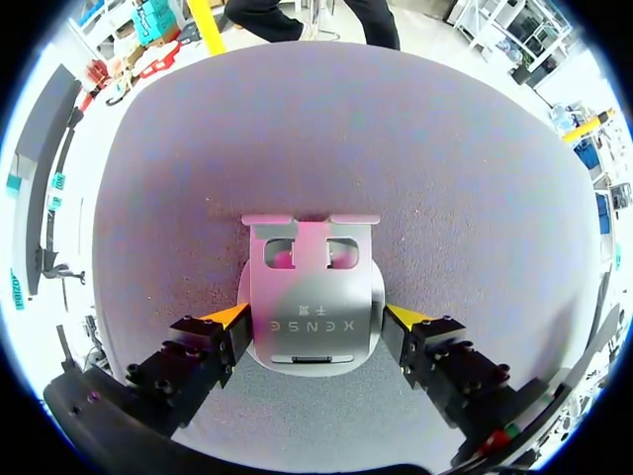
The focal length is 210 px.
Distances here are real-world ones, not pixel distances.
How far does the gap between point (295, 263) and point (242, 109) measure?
11.4 centimetres

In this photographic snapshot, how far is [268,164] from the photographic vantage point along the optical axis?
0.119 metres

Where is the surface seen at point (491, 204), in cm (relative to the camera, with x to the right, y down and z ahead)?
(13.9, -2.2, 12.4)

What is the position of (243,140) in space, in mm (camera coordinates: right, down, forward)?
(-48, -60, 121)

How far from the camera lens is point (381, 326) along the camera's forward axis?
0.105m

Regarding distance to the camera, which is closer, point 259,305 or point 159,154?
point 259,305

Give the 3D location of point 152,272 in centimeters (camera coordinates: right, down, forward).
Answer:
(-11.3, 2.8, 10.8)

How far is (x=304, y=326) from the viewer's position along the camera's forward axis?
0.302 feet

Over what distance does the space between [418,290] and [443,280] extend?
0.066 ft

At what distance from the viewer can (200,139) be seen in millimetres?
120

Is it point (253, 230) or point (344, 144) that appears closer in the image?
point (253, 230)

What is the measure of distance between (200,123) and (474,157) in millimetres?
216

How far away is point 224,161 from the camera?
11.8 cm

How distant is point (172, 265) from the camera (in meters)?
0.109

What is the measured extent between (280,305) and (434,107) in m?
0.184

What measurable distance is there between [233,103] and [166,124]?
0.063 m

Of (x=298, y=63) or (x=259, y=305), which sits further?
(x=298, y=63)

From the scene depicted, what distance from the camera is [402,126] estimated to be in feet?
0.417

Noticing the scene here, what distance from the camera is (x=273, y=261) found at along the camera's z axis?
9.9 centimetres

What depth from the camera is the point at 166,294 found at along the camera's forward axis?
0.350 ft

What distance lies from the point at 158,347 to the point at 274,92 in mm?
206
